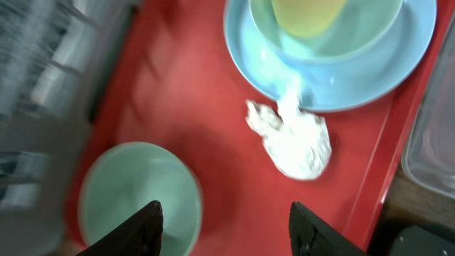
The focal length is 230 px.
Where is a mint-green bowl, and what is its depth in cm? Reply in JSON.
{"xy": [138, 174], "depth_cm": 24.5}
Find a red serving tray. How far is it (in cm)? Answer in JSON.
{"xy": [174, 107], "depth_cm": 26.0}
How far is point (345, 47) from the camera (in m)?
0.219
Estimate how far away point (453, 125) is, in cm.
20.1
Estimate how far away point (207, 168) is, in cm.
24.4
